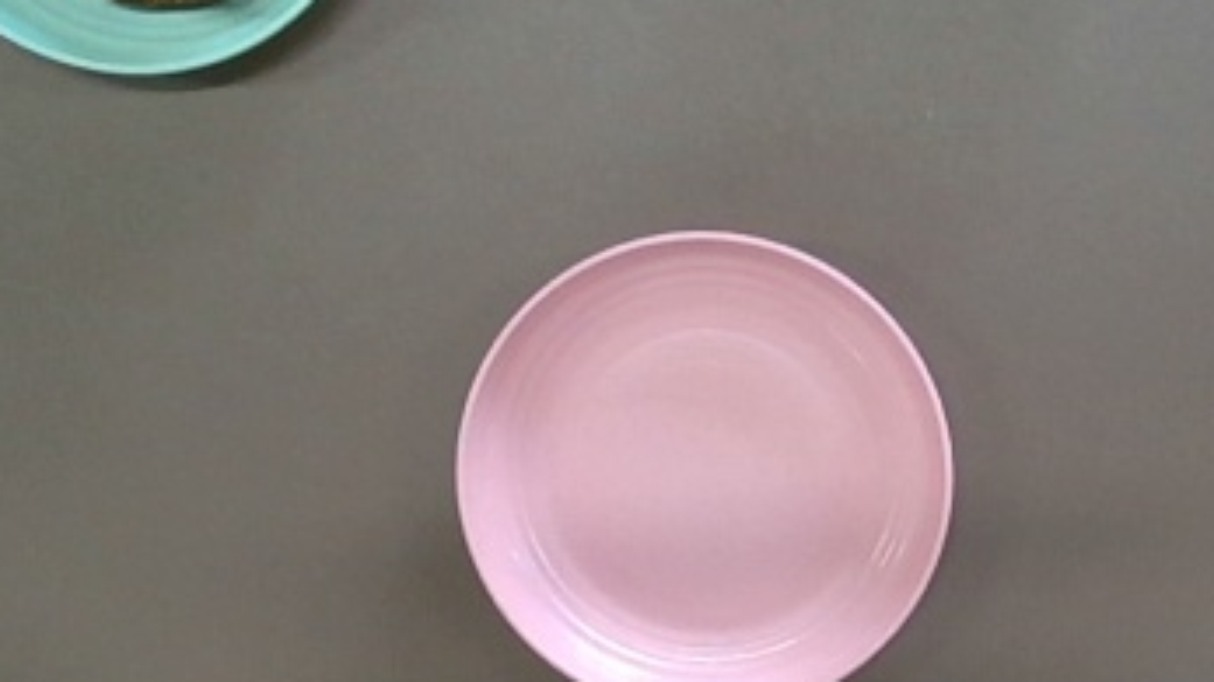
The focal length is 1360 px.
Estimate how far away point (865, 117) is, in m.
0.539
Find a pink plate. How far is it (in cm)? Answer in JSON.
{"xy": [701, 477], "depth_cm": 56.1}
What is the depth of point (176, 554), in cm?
57.2
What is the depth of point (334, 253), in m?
0.550
